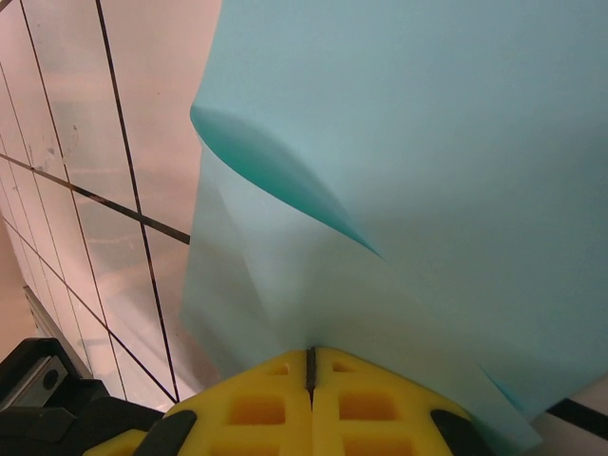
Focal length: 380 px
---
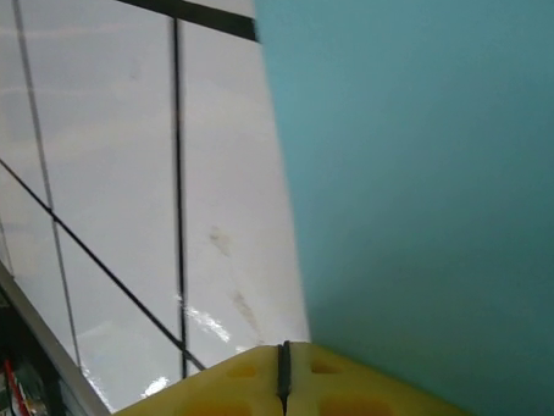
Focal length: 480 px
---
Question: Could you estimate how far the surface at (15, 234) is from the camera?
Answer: 0.276 m

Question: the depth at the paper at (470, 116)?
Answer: 0.062 m

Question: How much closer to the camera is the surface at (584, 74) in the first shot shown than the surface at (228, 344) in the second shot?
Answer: 0.085 m

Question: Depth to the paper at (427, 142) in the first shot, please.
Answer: 0.059 m

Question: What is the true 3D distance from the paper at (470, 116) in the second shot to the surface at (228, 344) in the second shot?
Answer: 0.091 m

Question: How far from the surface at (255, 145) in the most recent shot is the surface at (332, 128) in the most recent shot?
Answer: 0.021 m

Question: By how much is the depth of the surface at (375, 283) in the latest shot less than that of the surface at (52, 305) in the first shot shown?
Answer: 0.339 m

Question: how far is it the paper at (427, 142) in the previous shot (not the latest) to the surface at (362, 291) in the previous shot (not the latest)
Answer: 0.033 m

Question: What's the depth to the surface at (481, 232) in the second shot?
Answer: 0.066 m

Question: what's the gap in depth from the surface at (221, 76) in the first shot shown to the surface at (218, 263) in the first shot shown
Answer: 0.028 m

